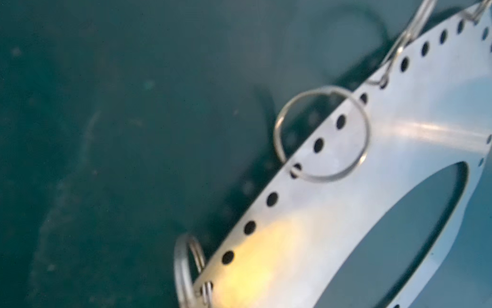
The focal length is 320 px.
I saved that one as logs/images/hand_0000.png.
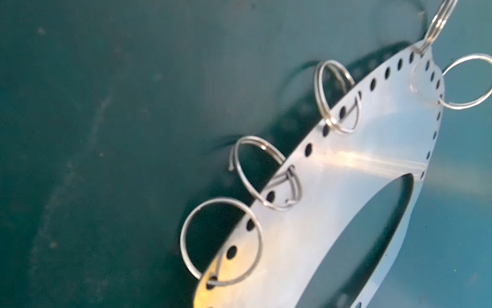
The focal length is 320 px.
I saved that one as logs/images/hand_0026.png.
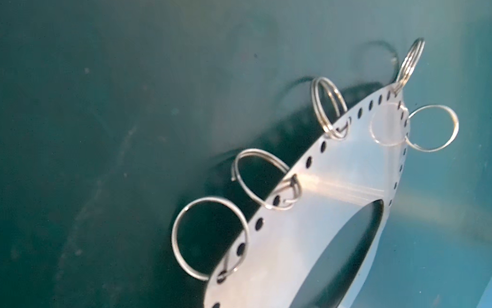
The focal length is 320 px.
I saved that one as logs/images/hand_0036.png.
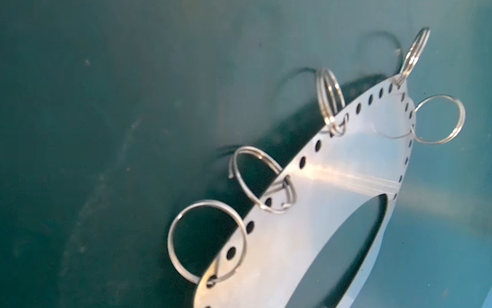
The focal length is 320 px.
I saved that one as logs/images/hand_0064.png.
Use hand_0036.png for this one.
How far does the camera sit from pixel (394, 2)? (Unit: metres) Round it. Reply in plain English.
Pixel (394, 2) sits about 0.16m away.
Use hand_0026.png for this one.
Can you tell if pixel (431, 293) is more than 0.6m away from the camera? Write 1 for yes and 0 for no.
0
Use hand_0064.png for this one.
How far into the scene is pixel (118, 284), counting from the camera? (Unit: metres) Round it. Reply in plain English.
About 0.08m from the camera.
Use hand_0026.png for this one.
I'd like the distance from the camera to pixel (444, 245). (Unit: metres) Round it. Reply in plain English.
I'd say 0.25m.
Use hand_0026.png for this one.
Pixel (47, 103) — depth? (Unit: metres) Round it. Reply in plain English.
That's 0.06m.
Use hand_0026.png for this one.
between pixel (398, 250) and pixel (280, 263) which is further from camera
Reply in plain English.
Pixel (398, 250) is further away.
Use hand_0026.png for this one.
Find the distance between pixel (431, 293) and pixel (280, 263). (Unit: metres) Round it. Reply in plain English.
Close to 0.20m.
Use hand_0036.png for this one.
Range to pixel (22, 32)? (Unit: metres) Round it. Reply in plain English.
The camera is 0.06m from pixel (22, 32).
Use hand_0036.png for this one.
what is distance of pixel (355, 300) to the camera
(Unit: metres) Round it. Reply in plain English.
The camera is 0.20m from pixel (355, 300).
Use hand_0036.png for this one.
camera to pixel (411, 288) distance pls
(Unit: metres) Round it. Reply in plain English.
About 0.28m.
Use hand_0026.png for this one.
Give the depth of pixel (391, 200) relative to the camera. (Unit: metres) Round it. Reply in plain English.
I'd say 0.17m.
